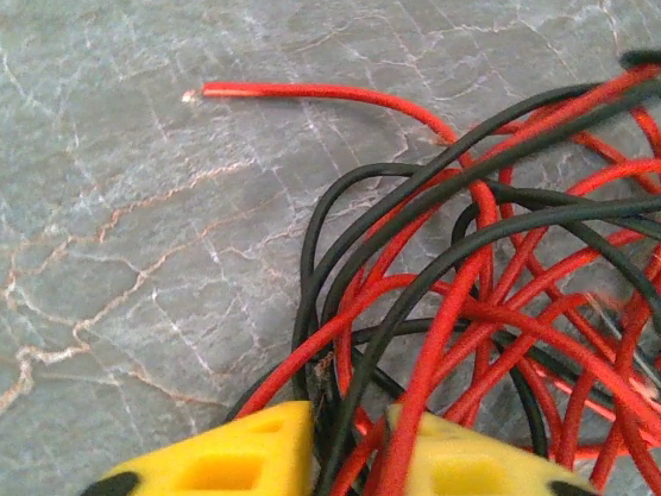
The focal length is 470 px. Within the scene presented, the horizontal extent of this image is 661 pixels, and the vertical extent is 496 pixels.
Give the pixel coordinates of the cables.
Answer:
[502,271]

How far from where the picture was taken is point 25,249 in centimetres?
10.7

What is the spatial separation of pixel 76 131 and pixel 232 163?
3.8 centimetres

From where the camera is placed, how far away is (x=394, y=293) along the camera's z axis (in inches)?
4.63

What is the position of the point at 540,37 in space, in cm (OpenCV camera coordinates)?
(6.5, -6.5, 14.4)

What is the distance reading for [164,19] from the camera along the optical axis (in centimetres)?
12.5

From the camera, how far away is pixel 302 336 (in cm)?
10.7

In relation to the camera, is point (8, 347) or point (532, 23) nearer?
point (8, 347)

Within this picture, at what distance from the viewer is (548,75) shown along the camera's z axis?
0.464 feet

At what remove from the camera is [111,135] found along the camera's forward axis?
11.6 cm

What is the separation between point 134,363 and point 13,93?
72mm

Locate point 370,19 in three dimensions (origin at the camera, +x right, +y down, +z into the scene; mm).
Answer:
(12, -66, 136)

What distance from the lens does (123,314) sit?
0.352 feet

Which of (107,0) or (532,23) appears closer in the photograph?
(107,0)

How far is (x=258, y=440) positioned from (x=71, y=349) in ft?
0.177

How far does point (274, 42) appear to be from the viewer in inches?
5.08

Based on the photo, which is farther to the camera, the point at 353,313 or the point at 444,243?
the point at 444,243

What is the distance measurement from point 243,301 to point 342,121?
55mm
